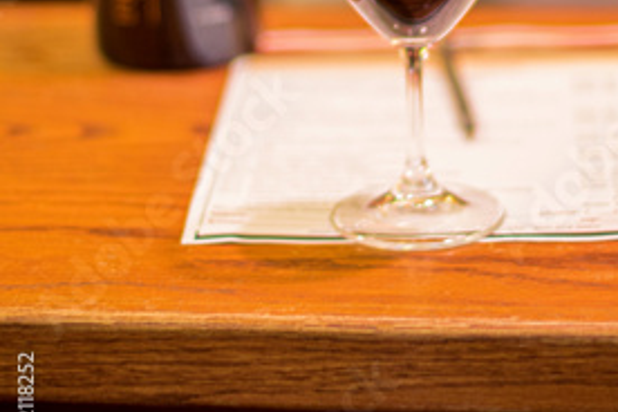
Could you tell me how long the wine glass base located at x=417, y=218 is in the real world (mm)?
Approximately 69 mm
